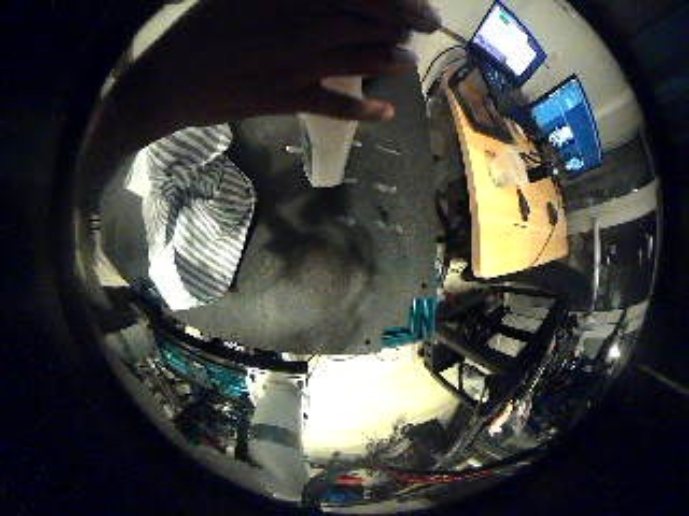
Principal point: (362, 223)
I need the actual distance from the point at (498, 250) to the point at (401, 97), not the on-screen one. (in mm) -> 463 millimeters.
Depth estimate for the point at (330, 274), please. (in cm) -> 22.5 centimeters.
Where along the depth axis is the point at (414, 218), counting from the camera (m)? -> 0.277 meters.
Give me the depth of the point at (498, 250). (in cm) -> 34.7 centimeters.
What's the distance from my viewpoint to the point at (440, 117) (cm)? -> 81.4 centimeters.
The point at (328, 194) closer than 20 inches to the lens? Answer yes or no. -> Yes.
